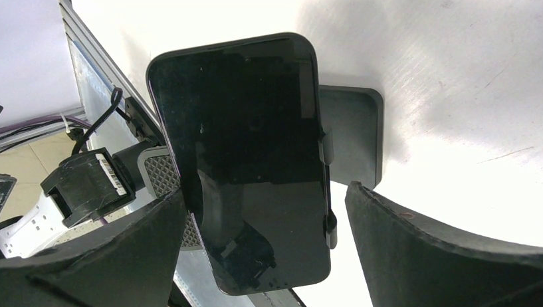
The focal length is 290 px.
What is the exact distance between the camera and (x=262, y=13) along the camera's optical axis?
0.653 ft

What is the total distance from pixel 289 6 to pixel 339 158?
105 millimetres

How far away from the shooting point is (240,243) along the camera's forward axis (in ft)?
0.491

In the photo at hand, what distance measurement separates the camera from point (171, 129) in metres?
0.127

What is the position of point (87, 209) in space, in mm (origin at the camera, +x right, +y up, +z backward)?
(-223, -68, -343)

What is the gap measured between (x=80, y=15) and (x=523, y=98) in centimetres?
52.9

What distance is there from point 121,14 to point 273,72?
1.032 ft

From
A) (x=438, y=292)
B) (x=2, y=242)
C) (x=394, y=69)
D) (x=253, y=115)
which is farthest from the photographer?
(x=2, y=242)

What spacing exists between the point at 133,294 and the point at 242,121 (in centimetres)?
7.5

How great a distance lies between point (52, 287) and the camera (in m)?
0.048

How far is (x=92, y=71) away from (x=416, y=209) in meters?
0.522

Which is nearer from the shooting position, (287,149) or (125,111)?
(287,149)

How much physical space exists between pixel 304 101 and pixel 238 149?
0.037 m

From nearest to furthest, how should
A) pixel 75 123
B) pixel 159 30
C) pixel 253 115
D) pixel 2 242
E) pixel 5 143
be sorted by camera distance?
pixel 253 115 < pixel 159 30 < pixel 2 242 < pixel 5 143 < pixel 75 123

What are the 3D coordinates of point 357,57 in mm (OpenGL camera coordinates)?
(50, 56, -166)

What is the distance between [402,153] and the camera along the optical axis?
0.173 meters

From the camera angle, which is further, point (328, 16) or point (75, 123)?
point (75, 123)

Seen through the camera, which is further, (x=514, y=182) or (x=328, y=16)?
(x=328, y=16)

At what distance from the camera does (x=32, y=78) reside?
503 millimetres

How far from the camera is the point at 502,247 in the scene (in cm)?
7.3

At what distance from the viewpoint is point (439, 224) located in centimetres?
9.6

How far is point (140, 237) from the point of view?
8.7cm

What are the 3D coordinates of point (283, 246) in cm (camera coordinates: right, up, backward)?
(0.6, -4.9, -15.0)
